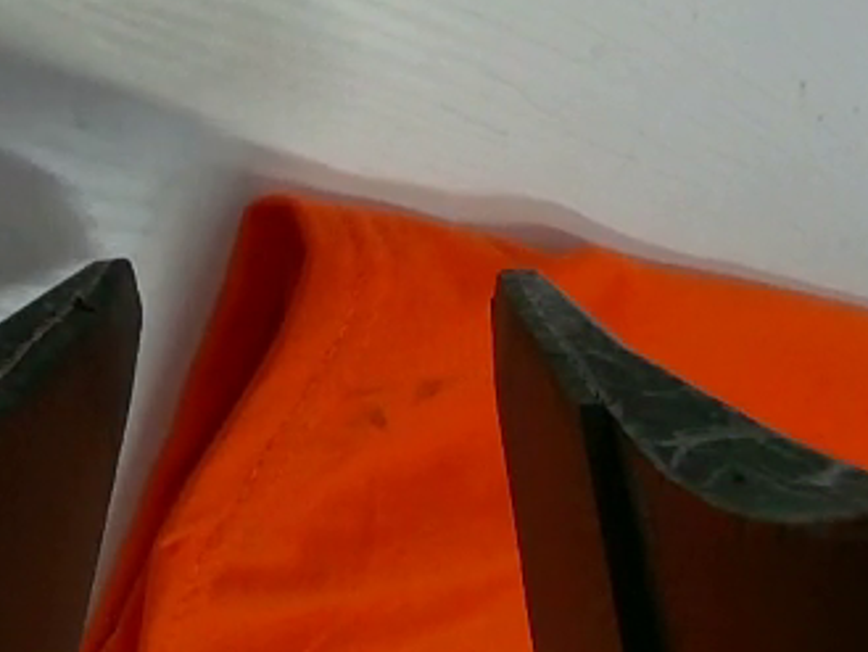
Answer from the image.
**Question:** In the left-right direction, how far is the orange cloth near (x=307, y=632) from the fingers?
**Answer:** Probably 0.4 centimeters to the left.

**Question:** How far away from the viewer does the orange cloth sit?
**Answer:** The camera is 22.1 centimeters from the orange cloth.

